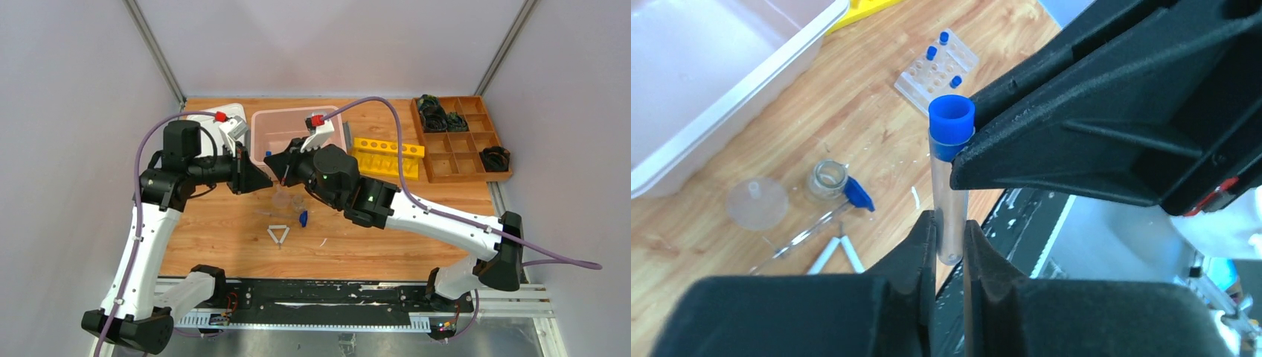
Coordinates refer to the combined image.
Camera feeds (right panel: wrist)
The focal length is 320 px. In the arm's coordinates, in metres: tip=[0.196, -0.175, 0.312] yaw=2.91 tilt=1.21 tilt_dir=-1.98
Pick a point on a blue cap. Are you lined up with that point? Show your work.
Blue cap: pixel (951, 129)
Going straight down, the gripper lands at: (848, 256)
Gap right in the image ≈ -0.031 m (as if seen from straight overhead; perspective puts the point's pixel right of the landing spot)
Gap up in the image ≈ 0.012 m
Image right, in the arm's axes = (cos(yaw), sin(yaw)) = (cos(2.91), sin(2.91)) = (-0.973, 0.230)
Image up, in the arm's axes = (-sin(yaw), cos(yaw)) = (-0.230, -0.973)
Move = gap right × image right + gap up × image up = -0.031 × (-0.973, 0.230) + 0.012 × (-0.230, -0.973) = (0.027, -0.019) m
Target = tip + move = (0.196, -0.175) + (0.027, -0.019) = (0.223, -0.194) m
Distance to move = √(0.027² + (-0.019)²) = 0.033 m
Lined up (within 0.02 m)? 0.033 ≥ 0.02, so no
